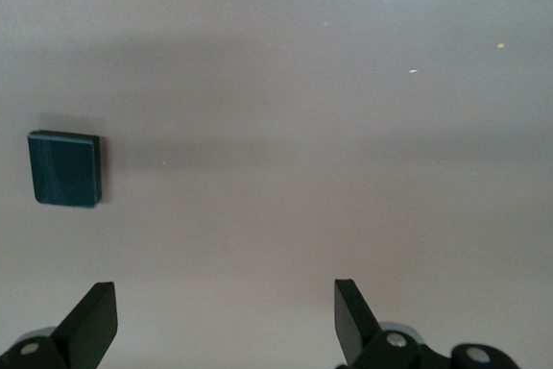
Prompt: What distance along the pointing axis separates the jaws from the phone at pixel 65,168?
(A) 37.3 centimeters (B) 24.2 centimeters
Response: B

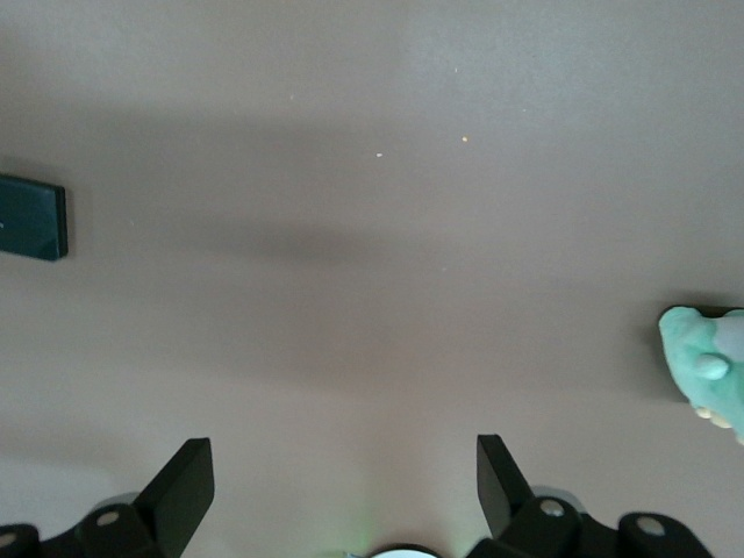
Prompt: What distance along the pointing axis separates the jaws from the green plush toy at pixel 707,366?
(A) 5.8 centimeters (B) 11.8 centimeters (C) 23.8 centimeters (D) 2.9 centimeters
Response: C

